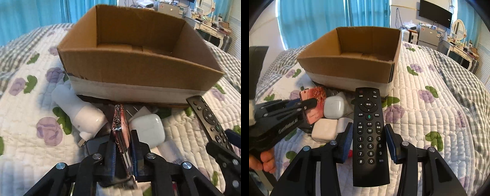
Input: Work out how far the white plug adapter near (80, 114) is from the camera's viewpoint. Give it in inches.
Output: 6.0 in
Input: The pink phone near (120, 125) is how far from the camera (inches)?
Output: 3.8 in
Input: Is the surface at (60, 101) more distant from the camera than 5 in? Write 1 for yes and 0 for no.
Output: 1
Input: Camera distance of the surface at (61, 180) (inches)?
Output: 2.0 in
